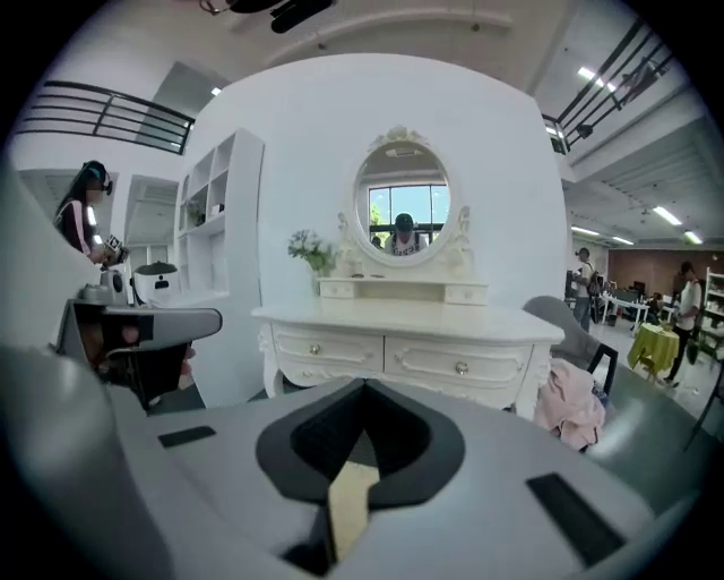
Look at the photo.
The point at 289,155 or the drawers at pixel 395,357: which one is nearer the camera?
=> The drawers at pixel 395,357 is closest.
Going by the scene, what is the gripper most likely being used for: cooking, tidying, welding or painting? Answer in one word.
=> Tidying
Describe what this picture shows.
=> A fisheye view over a grey and black gripper shows an ornate white dressing table with an oval mirror and a plant, a white shelf unit to the left, and people in a large room with tables on the right.
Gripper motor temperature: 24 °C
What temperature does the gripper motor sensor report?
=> The gripper motor temperature is 24 °C.
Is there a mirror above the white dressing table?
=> Yes, an oval one.
